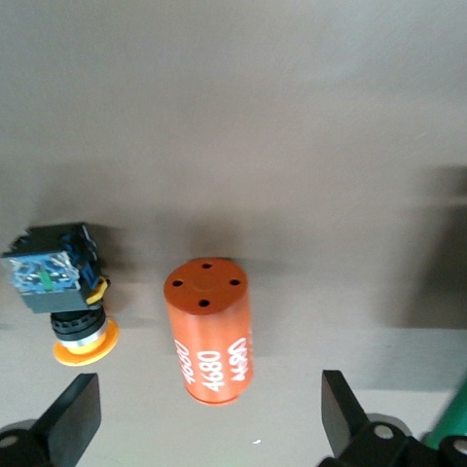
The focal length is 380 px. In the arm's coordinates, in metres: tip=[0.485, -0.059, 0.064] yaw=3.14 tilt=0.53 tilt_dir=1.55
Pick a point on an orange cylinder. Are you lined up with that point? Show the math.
Orange cylinder: at (206, 291)
Going straight down, the gripper lands at: (216, 324)
Offset right in the picture ≈ -0.005 m
Offset up in the picture ≈ 0.009 m
Picture right, in the arm's axes = (cos(yaw), sin(yaw)) = (cos(3.14), sin(3.14)) = (-1.000, 0.002)
Picture up, in the arm's axes = (-sin(yaw), cos(yaw)) = (-0.002, -1.000)
Move = offset right · picture right + offset up · picture up = -0.005 · (-1.000, 0.002) + 0.009 · (-0.002, -1.000) = (0.005, -0.009) m
Target = tip + move = (0.485, -0.059) + (0.005, -0.009) = (0.490, -0.068) m
Distance to move = √(0.005² + (-0.009)²) = 0.010 m
Lined up (within 0.02 m)? 0.010 < 0.02, so yes
